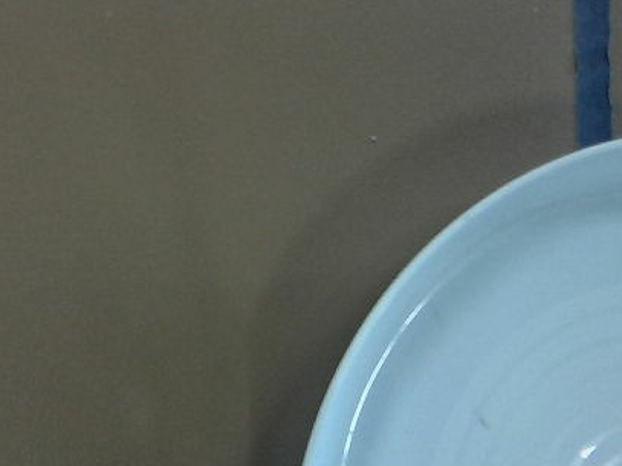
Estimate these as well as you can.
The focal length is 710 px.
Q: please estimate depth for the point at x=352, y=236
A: 6.9 inches.
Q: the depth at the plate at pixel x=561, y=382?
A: 7.1 inches.
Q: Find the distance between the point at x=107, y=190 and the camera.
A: 6.4 inches.
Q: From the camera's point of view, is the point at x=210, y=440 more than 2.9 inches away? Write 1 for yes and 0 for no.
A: 1
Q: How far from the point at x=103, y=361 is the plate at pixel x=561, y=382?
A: 4.3 inches.
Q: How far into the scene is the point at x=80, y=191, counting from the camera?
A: 6.4 inches.
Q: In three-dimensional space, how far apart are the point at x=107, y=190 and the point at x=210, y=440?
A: 2.5 inches.
